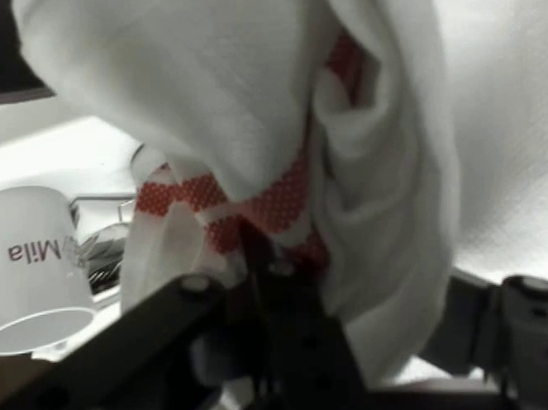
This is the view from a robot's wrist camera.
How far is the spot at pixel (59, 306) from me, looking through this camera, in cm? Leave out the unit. 39.3
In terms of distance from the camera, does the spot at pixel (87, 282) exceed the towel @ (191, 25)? Yes
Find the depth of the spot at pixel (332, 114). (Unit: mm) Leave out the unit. 128
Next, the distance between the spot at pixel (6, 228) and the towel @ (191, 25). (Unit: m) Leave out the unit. 0.325
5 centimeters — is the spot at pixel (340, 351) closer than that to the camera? No
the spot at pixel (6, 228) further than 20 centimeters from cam Yes
